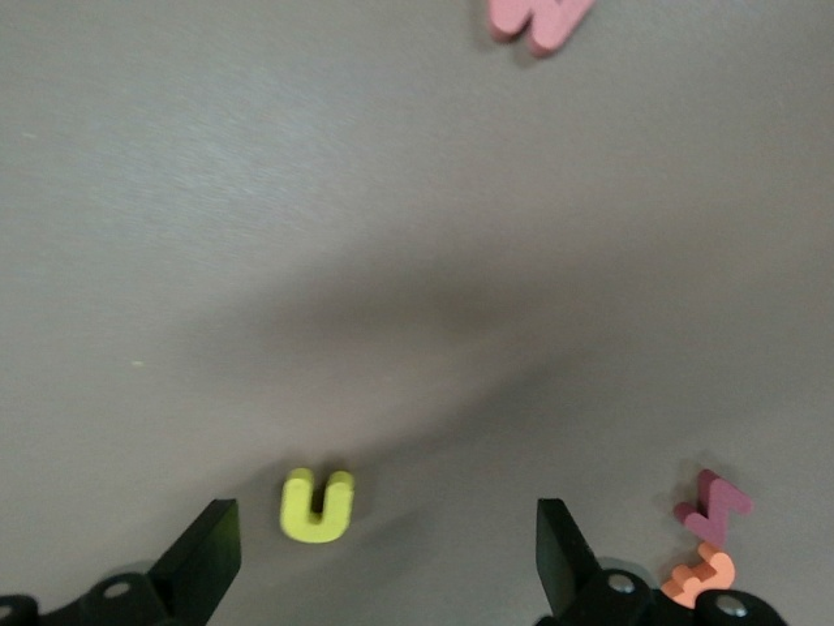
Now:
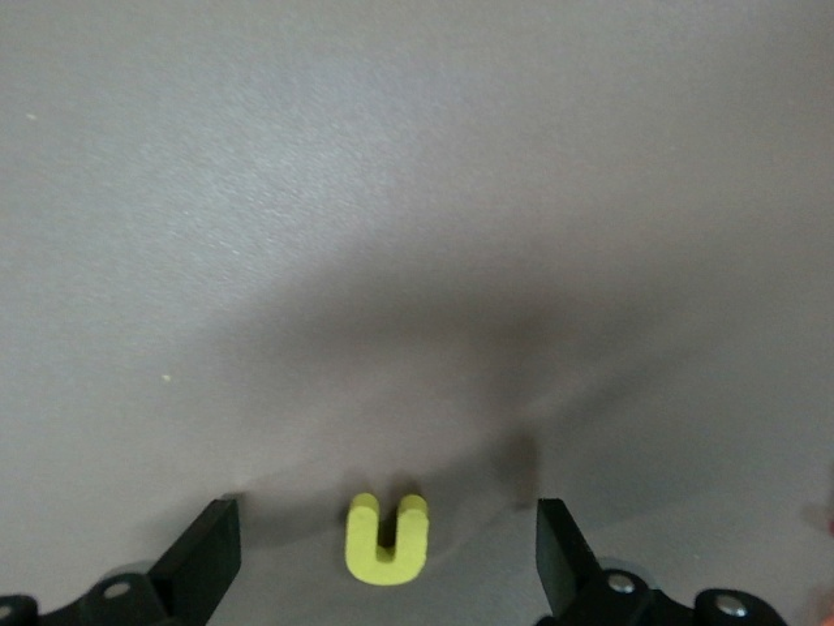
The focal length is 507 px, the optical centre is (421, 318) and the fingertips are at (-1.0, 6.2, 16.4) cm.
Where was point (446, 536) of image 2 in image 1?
[367, 506]
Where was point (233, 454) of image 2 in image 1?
[190, 431]
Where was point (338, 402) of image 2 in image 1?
[288, 389]
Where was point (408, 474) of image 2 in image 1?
[338, 453]
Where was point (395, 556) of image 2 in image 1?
[323, 520]
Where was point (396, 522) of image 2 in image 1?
[325, 492]
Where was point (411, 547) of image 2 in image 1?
[336, 513]
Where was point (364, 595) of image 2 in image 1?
[294, 550]
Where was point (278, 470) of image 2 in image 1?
[228, 445]
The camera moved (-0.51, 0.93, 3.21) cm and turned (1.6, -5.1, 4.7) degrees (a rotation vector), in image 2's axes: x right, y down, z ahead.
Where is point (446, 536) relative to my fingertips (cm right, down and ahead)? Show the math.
Match in image 1: (367, 506)
Lens distortion: small
Corrected for the turn = (367, 506) rotated by (-1.6, 5.1, -4.7) degrees = (428, 523)
Disparity in x = 428 - 446 = -18 px
Pixels from centre = 428 - 421 = 7 px
Depth = (focal length × move right - pixels from centre × move ahead) / disparity = (507 × (-0.51) - 7 × 3.21) / (-18) = (-258.57 - 22.47) / (-18) = -281.04 / (-18) = 15.6 cm
Right of the camera = (x - centre x) × depth / focal length = (446 - 421) × 15.6 / 507 = 0.8 cm
Down from the camera = (y - centre y) × depth / focal length = (536 - 318) × 15.6 / 507 = 6.7 cm
From the fingertips = (right, down, depth) - fingertips = (0.8, 6.7, 15.6) - (-1.0, 6.2, 16.4) = (1.8, 0.5, -0.8) cm
Between the fingers? yes
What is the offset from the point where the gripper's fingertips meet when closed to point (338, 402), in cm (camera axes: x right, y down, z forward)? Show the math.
Match in image 1: (288, 389)
Lens distortion: small
Corrected for the turn = (288, 389) rotated by (-1.6, 5.1, -4.7) degrees = (341, 411)
Disparity in y = 411 - 402 = 9 px, too small to triangulate
Estimated depth ≈ 14.5 cm
Right of the camera = (x - centre x) × depth / focal length = (338 - 421) × 14.5 / 507 = -2.4 cm
Down from the camera = (y - centre y) × depth / focal length = (402 - 318) × 14.5 / 507 = 2.4 cm
From the fingertips = (right, down, depth) - fingertips = (-2.4, 2.4, 14.5) - (-1.0, 6.2, 16.4) = (-1.4, -3.8, -1.9) cm
Between the fingers? no
